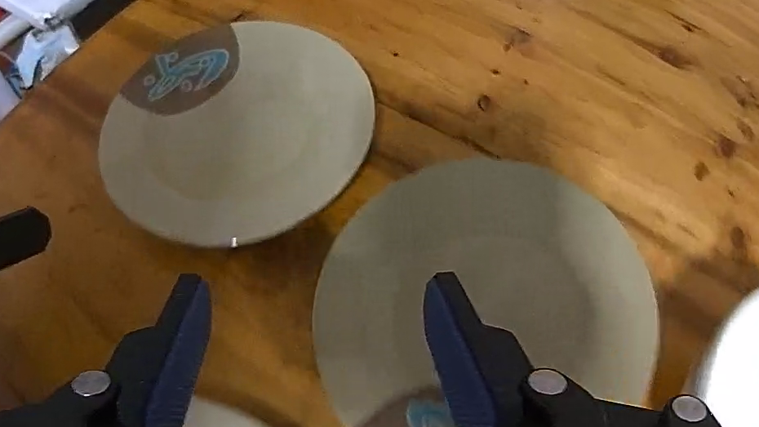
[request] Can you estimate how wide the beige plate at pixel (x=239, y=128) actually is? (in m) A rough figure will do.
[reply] About 0.15 metres.
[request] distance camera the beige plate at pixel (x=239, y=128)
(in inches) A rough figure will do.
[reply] It's roughly 11 inches from the lens.
